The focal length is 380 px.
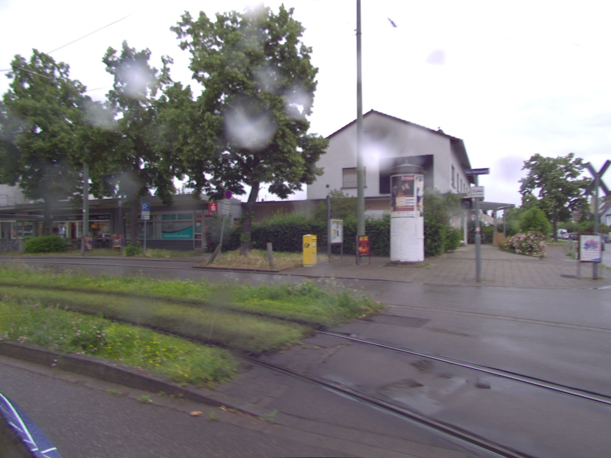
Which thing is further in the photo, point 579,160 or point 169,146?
point 579,160

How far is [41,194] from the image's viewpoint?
25.2 metres

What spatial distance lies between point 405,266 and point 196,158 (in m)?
9.84

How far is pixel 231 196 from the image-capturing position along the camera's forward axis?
59.4 feet

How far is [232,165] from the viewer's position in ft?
70.4

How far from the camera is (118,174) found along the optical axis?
65.6 feet

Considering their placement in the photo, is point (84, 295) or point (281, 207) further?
point (281, 207)

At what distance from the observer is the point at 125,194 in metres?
21.4

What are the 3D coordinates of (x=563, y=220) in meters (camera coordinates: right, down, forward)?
(36.07, -1.18, 51.94)

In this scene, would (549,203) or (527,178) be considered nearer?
(549,203)

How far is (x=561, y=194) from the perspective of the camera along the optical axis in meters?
48.8

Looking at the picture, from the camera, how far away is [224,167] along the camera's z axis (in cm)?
2054

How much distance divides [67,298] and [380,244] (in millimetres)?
15121

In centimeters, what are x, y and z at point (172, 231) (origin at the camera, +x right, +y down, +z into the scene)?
(-1006, 17, 2920)

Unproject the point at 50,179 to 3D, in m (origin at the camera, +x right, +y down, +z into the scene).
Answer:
(-15.91, -3.02, 24.49)

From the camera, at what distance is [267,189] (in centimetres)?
2142

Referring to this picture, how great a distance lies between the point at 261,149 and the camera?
1754 centimetres

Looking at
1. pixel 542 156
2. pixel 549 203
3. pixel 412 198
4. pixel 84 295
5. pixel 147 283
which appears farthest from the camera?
pixel 542 156

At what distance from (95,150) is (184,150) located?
200 inches

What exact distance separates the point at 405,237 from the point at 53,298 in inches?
465

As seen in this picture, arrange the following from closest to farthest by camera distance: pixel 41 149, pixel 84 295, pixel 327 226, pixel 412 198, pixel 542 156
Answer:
pixel 84 295
pixel 412 198
pixel 327 226
pixel 41 149
pixel 542 156

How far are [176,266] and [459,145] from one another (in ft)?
60.6

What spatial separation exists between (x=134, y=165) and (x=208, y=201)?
18.4 feet
